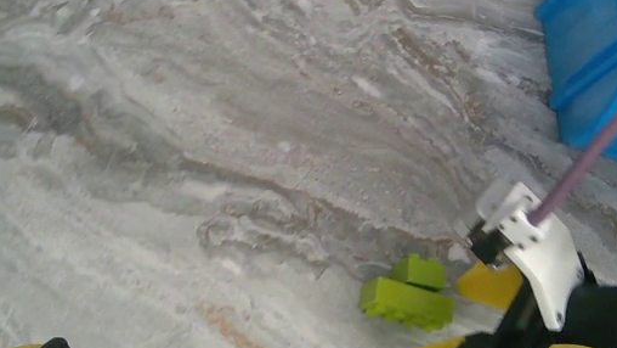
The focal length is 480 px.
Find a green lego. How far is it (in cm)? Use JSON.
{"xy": [389, 299], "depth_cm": 35.2}
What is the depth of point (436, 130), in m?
0.469
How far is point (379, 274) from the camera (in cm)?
39.2
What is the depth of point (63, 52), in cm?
39.1
